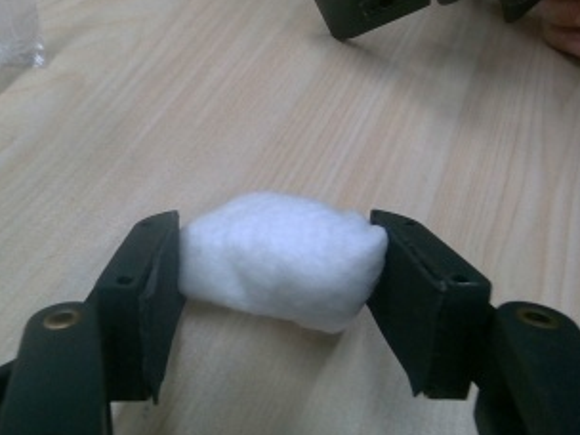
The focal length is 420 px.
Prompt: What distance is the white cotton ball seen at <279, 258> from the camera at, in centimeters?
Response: about 8.1 centimeters

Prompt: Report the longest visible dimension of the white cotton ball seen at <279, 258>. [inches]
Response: about 1.7 inches

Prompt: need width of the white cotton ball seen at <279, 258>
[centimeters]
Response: about 2.7 centimeters

